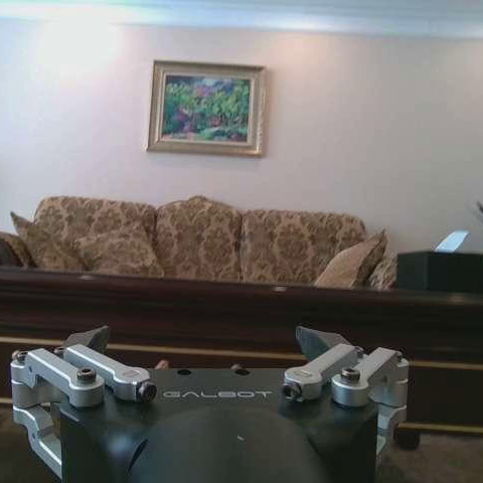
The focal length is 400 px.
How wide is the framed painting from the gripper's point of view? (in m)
0.81 meters wide.
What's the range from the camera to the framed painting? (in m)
Looks like 2.81 meters.
